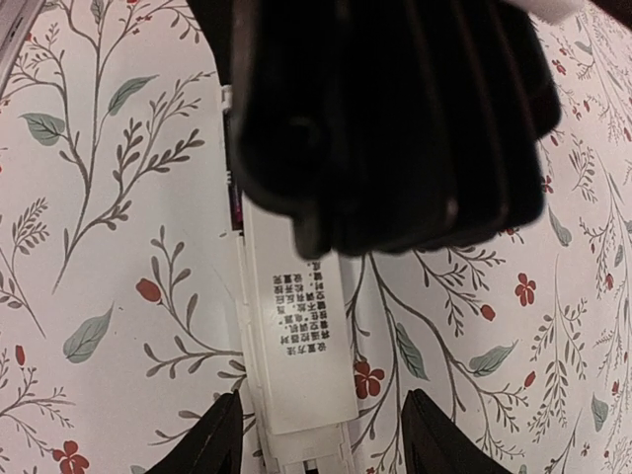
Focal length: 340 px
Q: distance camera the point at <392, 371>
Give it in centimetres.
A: It's roughly 12.8 cm from the lens.
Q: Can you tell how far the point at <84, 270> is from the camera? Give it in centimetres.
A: That's 11.1 cm.
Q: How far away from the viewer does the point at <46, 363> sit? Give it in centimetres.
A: The point at <46, 363> sits about 9.9 cm away.
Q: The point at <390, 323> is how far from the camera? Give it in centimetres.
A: Around 13.2 cm.
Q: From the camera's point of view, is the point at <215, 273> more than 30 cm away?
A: nope
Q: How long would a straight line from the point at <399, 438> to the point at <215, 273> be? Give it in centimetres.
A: It's about 10.3 cm.
